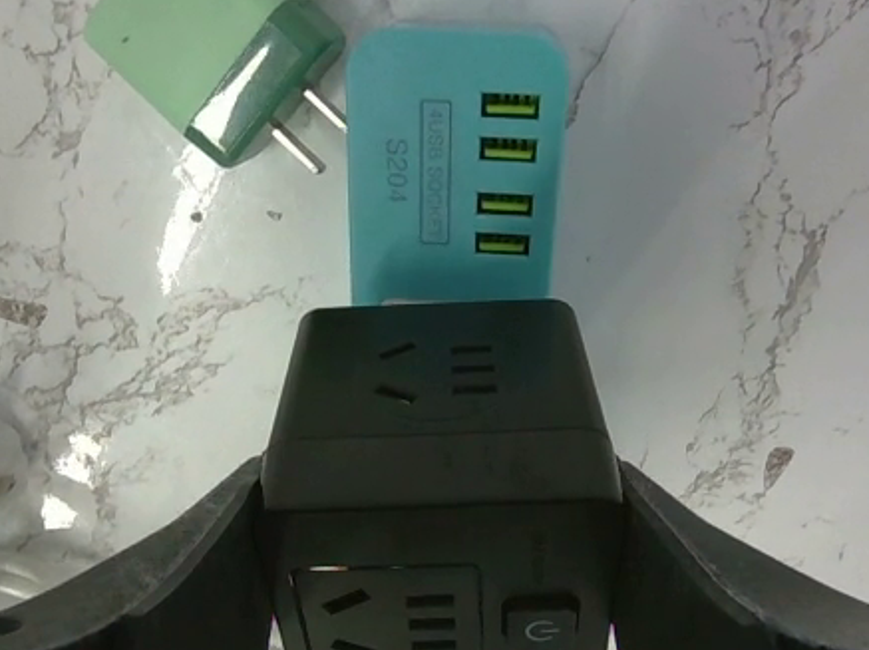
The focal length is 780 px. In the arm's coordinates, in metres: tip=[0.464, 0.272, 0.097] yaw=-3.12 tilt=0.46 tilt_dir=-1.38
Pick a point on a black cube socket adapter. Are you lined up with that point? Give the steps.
Black cube socket adapter: at (442, 533)
Spot straight below the gripper: (443, 476)
Error right in the picture ≈ 0.003 m
Error up in the picture ≈ 0.006 m, after correcting for the viewing angle (in raw pixels, the point is below the landing spot)
Picture right, in the arm's axes = (cos(yaw), sin(yaw)) = (cos(-3.12), sin(-3.12)) = (-1.000, -0.022)
Picture up, in the arm's axes = (-sin(yaw), cos(yaw)) = (0.022, -1.000)
Move = error right × picture right + error up × picture up = 0.003 × (-1.000, -0.022) + 0.006 × (0.022, -1.000) = (-0.003, -0.006) m
Target = tip + move = (0.464, 0.272) + (-0.003, -0.006) = (0.461, 0.266) m
Length of the move = √((-0.003)² + (-0.006)²) = 0.007 m
Lined up (within 0.02 m)? 0.007 < 0.02, so yes
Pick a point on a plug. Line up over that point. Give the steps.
Plug: at (221, 42)
Spot straight below the gripper: (443, 476)
Error right in the picture ≈ -0.053 m
Error up in the picture ≈ 0.076 m
Picture right, in the arm's axes = (cos(yaw), sin(yaw)) = (cos(-3.12), sin(-3.12)) = (-1.000, -0.022)
Picture up, in the arm's axes = (-sin(yaw), cos(yaw)) = (0.022, -1.000)
Move = error right × picture right + error up × picture up = -0.053 × (-1.000, -0.022) + 0.076 × (0.022, -1.000) = (0.055, -0.075) m
Target = tip + move = (0.464, 0.272) + (0.055, -0.075) = (0.519, 0.197) m
Length of the move = √(0.055² + (-0.075)²) = 0.093 m
Lined up already (within 0.02 m)? 0.093 ≥ 0.02, so no
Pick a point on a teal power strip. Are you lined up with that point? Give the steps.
Teal power strip: at (454, 108)
Spot straight below the gripper: (443, 476)
Error right in the picture ≈ -0.002 m
Error up in the picture ≈ 0.062 m
Picture right, in the arm's axes = (cos(yaw), sin(yaw)) = (cos(-3.12), sin(-3.12)) = (-1.000, -0.022)
Picture up, in the arm's axes = (-sin(yaw), cos(yaw)) = (0.022, -1.000)
Move = error right × picture right + error up × picture up = -0.002 × (-1.000, -0.022) + 0.062 × (0.022, -1.000) = (0.003, -0.062) m
Target = tip + move = (0.464, 0.272) + (0.003, -0.062) = (0.467, 0.210) m
Length of the move = √(0.003² + (-0.062)²) = 0.062 m
Lined up (within 0.02 m)? 0.062 ≥ 0.02, so no
